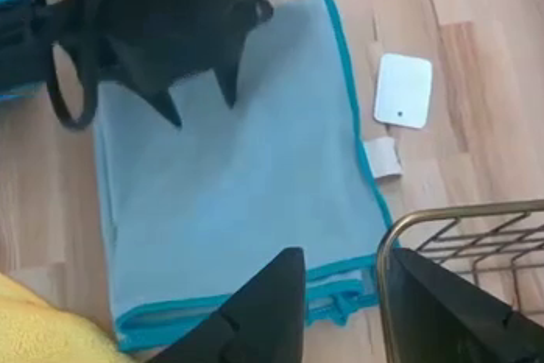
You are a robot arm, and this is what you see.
<question>5 cm wide hole, the small white card located at (406, 72) pass or not
True or false?</question>
<answer>true</answer>
<question>Estimate depth: the small white card located at (406, 72). I need it in centimeters.</question>
<answer>About 34.0 cm from the camera.</answer>
